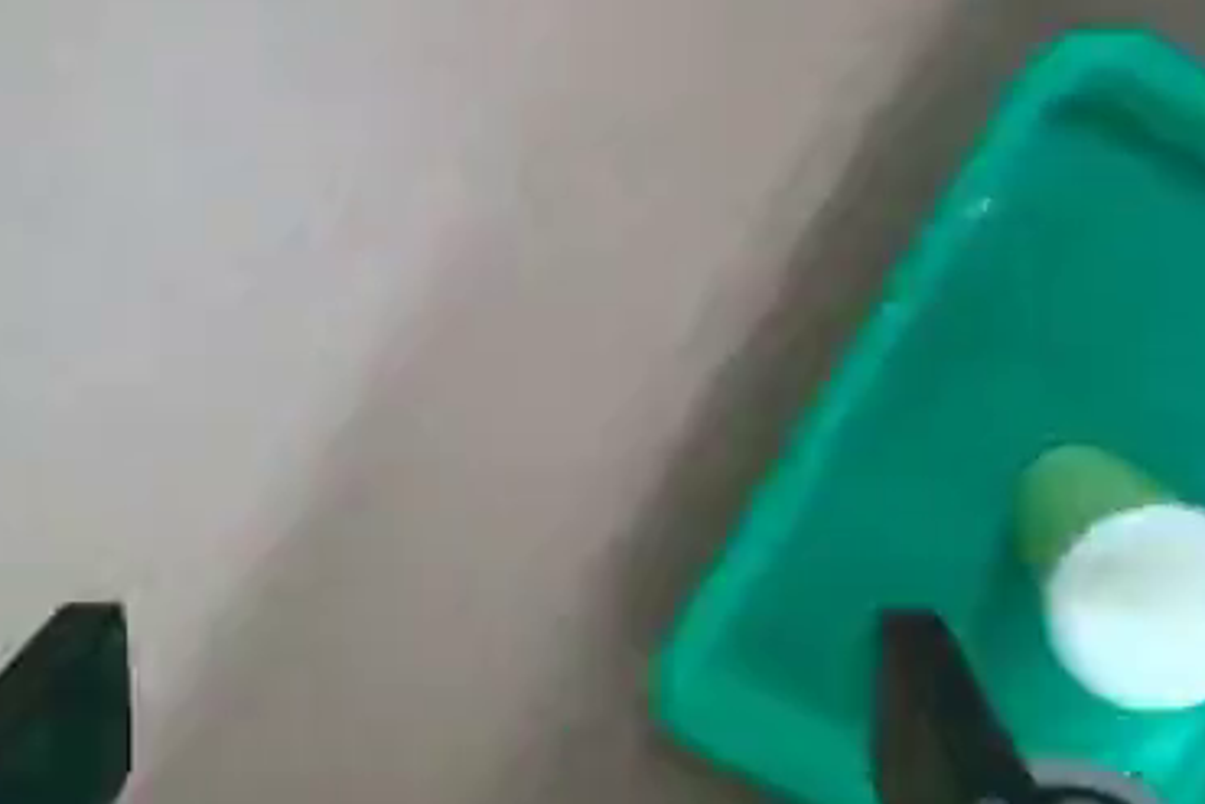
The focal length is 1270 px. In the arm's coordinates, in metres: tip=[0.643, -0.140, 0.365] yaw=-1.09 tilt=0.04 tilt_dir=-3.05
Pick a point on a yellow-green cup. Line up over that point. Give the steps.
Yellow-green cup: pixel (1131, 584)
Where the gripper would land: (582, 208)
Error right in the picture ≈ 0.173 m
Error up in the picture ≈ -0.104 m
Picture right, in the arm's axes = (cos(yaw), sin(yaw)) = (cos(-1.09), sin(-1.09)) = (0.462, -0.887)
Picture up, in the arm's axes = (-sin(yaw), cos(yaw)) = (0.887, 0.462)
Move = error right × picture right + error up × picture up = 0.173 × (0.462, -0.887) + (-0.104) × (0.887, 0.462) = (-0.012, -0.201) m
Target = tip + move = (0.643, -0.140) + (-0.012, -0.201) = (0.631, -0.341) m
Length of the move = √((-0.012)² + (-0.201)²) = 0.201 m
Lined up already (within 0.02 m)? 0.201 ≥ 0.02, so no
